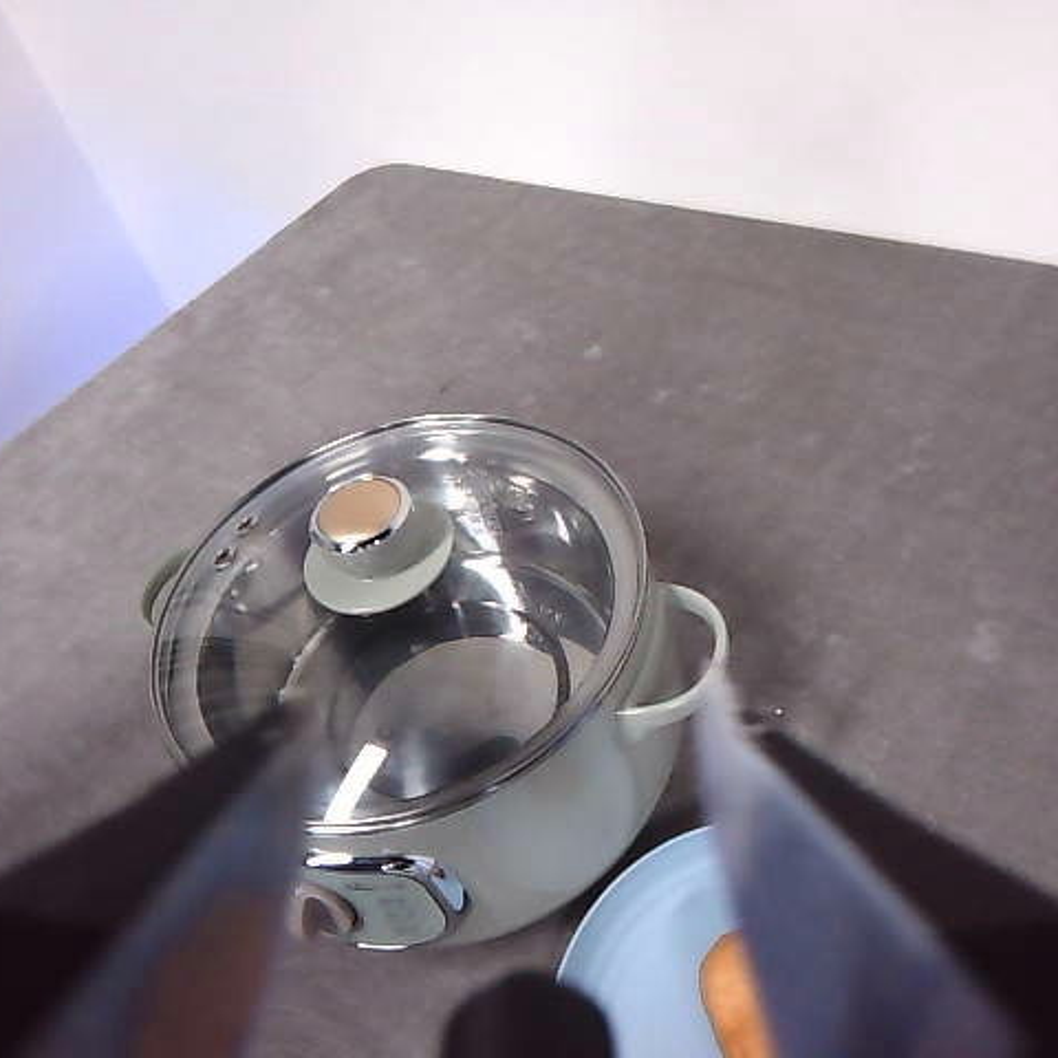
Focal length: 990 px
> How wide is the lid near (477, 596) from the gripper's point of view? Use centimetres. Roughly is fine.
23 cm
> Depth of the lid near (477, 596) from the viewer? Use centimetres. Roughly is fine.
57 cm
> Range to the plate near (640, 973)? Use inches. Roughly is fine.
18 in
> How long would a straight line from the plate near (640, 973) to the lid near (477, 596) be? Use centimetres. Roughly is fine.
22 cm
